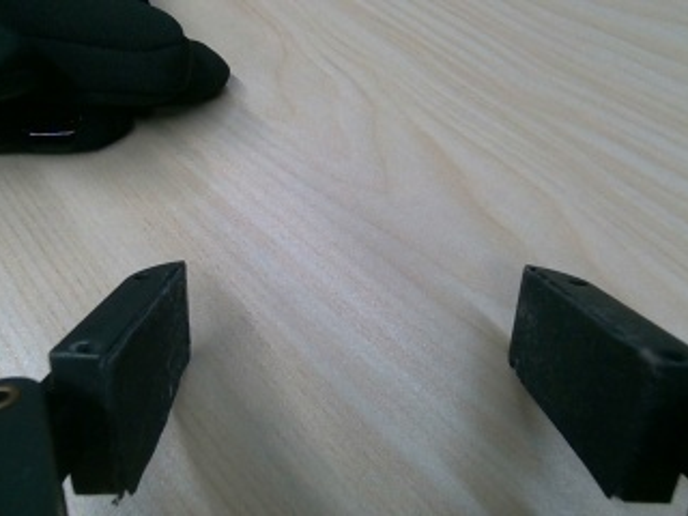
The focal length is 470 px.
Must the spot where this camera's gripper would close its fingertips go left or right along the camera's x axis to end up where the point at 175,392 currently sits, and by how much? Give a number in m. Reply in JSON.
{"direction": "left", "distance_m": 0.031}

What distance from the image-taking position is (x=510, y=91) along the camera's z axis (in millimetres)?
155

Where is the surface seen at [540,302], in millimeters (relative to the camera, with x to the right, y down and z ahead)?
(34, 8, 85)

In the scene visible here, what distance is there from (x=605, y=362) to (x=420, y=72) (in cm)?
11.6

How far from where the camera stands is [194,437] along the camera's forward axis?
9.5cm

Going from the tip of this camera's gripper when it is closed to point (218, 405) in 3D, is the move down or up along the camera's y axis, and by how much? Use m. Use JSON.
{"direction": "down", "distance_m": 0.025}

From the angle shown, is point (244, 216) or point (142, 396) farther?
point (244, 216)

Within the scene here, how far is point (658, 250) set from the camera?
5.03 inches

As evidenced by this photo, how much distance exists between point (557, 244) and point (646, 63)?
0.09 m

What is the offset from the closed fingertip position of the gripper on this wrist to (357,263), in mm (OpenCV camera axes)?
(4, -5, 6)

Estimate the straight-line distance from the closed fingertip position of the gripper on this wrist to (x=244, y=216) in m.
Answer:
0.03

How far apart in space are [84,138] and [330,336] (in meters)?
0.09

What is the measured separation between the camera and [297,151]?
0.445 ft

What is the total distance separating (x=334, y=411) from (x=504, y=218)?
2.72 inches

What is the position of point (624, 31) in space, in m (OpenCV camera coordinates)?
(0.099, -0.081, 0.174)

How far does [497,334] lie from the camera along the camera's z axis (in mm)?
112

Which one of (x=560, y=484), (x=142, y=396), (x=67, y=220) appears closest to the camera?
(x=142, y=396)

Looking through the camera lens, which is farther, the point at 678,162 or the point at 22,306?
the point at 678,162

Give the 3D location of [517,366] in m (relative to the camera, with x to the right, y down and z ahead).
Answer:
(0.038, 0.024, 0.106)

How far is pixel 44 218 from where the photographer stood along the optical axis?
0.12 m

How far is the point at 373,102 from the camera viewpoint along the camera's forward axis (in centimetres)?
14.8

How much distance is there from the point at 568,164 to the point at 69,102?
0.471ft

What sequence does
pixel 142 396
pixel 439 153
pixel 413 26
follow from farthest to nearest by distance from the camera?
pixel 413 26, pixel 439 153, pixel 142 396

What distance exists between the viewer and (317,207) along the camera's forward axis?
12.6cm

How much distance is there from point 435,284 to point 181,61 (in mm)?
90

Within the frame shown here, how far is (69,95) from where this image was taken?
122mm

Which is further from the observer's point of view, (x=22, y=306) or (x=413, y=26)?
(x=413, y=26)
